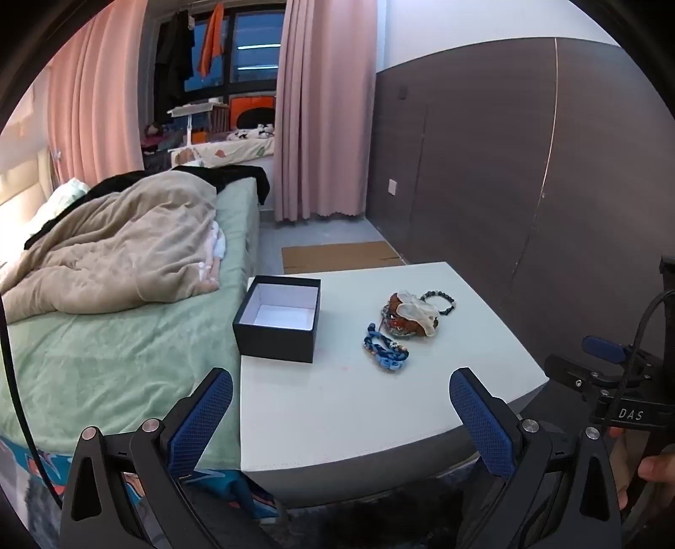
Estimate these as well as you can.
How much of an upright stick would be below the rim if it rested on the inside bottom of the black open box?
Roughly 5.8 cm
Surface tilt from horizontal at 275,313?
Roughly 3 deg
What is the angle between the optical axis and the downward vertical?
Roughly 58 deg
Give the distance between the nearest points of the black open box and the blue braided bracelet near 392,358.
Roughly 7.2 cm
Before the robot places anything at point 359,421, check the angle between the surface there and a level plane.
Roughly 0 deg
